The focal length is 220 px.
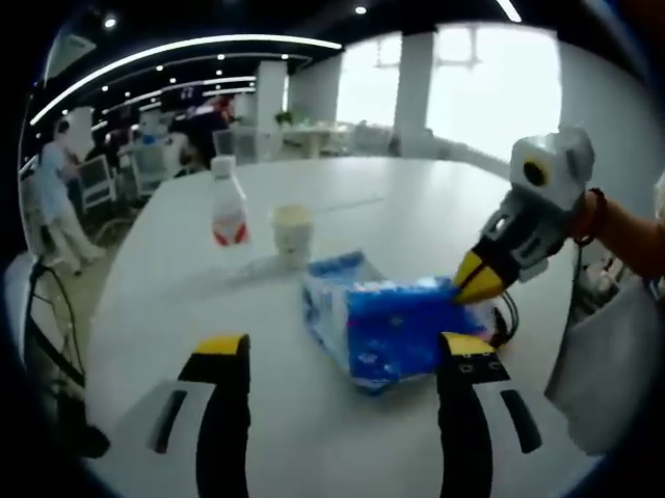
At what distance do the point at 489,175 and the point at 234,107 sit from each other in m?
5.745

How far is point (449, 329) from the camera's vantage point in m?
0.155

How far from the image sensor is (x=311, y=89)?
4.390 m

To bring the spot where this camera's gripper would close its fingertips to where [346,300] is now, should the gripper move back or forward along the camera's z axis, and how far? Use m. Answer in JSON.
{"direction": "forward", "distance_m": 0.024}

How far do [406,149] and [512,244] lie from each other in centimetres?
150.0

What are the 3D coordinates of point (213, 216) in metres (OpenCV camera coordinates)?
(-0.158, -0.033, 0.239)

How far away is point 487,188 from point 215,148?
2.154 metres

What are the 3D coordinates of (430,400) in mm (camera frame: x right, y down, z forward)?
(90, 160, 168)

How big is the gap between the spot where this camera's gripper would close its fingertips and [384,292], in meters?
0.049

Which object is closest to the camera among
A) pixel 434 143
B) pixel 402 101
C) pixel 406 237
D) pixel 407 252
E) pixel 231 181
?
pixel 231 181

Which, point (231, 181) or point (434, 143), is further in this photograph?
point (434, 143)

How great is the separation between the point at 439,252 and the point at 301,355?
0.321m

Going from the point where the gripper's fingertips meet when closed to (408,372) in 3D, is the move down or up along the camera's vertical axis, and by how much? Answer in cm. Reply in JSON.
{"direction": "down", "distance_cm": 4.3}

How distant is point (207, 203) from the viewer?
516mm

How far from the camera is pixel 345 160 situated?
3.480 feet

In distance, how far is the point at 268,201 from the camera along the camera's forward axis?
54.5cm

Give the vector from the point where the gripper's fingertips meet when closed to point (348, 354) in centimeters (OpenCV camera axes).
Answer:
(0.7, 2.6, 1.4)

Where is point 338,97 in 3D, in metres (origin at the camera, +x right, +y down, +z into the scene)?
(-0.067, -2.972, 3.775)

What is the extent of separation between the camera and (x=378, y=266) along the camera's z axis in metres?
0.356

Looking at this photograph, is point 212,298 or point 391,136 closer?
point 212,298

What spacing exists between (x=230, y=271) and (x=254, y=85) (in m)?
6.082

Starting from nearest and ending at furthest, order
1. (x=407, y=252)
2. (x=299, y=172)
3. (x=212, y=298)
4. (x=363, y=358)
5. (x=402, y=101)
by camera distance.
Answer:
(x=363, y=358)
(x=212, y=298)
(x=407, y=252)
(x=299, y=172)
(x=402, y=101)

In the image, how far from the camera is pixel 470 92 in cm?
178.0

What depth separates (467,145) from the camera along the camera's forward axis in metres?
2.046

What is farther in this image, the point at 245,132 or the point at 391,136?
the point at 391,136

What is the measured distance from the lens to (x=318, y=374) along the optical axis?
0.194 metres

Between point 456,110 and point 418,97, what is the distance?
643mm
